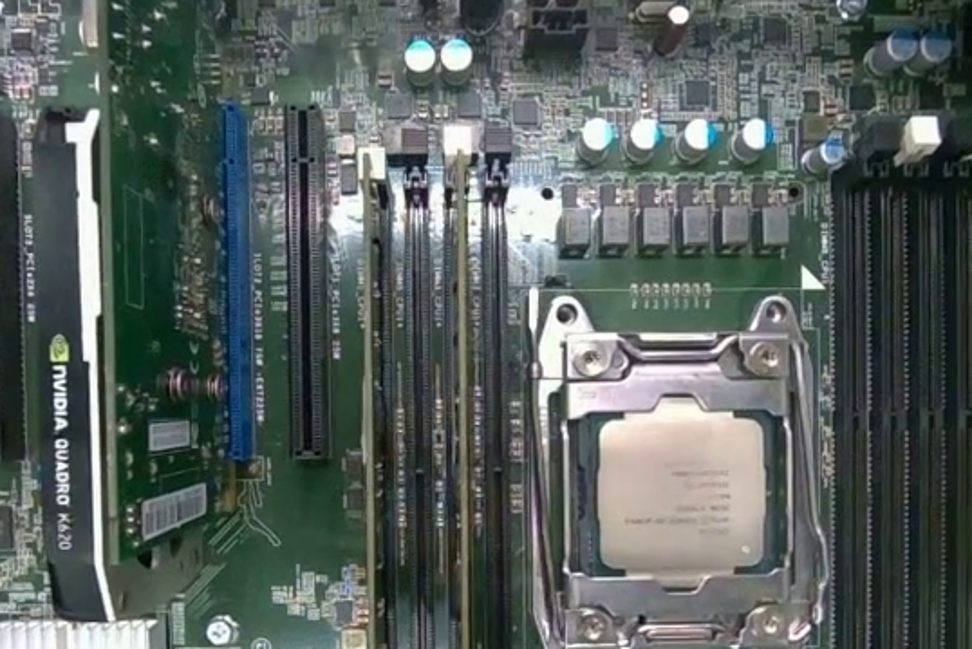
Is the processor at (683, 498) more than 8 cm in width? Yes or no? No
